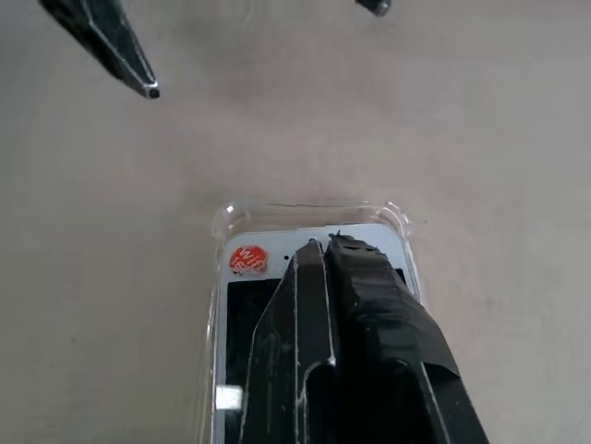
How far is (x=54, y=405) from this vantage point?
0.090 metres

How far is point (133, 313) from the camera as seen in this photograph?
0.100 meters

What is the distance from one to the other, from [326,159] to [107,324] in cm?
8.5

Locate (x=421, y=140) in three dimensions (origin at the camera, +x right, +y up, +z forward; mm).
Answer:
(47, 30, 131)

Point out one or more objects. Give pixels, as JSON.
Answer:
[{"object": "clear plastic phone case", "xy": [232, 219]}]

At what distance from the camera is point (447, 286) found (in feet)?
0.349

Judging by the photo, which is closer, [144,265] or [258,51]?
[144,265]

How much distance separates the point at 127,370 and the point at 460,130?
0.132 metres

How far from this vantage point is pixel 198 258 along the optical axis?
0.357 ft

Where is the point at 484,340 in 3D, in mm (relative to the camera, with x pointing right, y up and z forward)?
(53, -33, 99)

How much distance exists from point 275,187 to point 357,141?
0.116ft

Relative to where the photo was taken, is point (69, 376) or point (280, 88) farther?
point (280, 88)

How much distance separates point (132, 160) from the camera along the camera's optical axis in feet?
0.397

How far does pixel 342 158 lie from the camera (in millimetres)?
128

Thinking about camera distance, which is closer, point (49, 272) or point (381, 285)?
point (381, 285)

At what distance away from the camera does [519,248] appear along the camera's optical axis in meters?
0.111

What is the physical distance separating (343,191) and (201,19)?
0.318ft

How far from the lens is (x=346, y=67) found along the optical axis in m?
0.144
